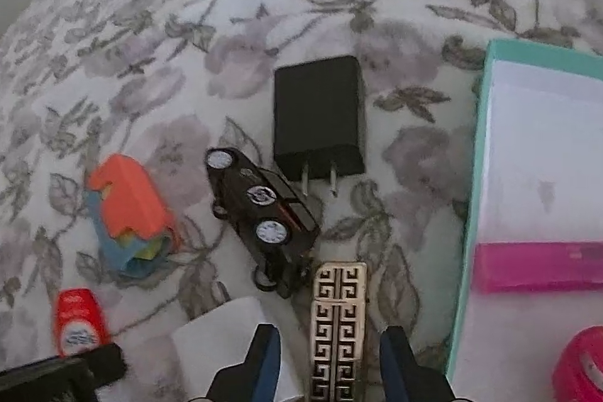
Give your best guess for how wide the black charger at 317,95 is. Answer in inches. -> 1.6 in
